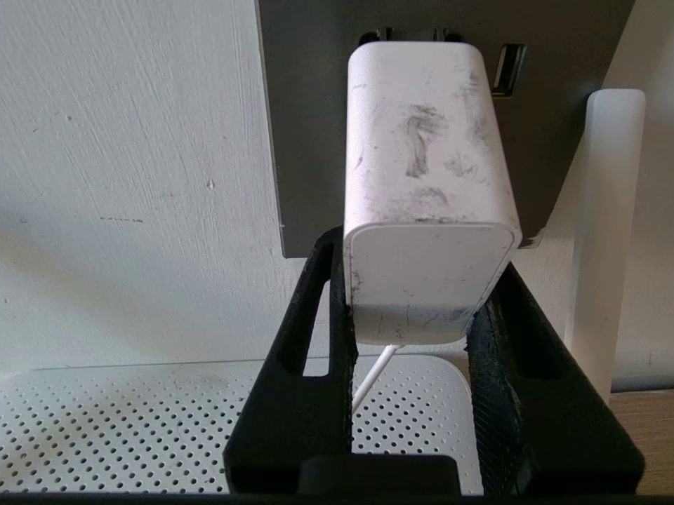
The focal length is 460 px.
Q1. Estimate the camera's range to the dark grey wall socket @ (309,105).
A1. About 4.8 in.

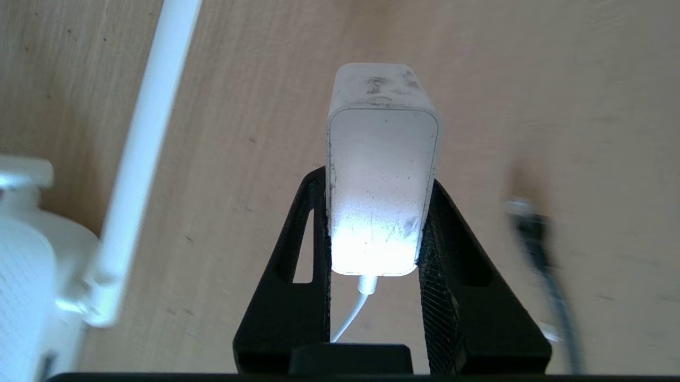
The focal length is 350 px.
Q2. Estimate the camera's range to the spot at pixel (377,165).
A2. About 3.6 in.

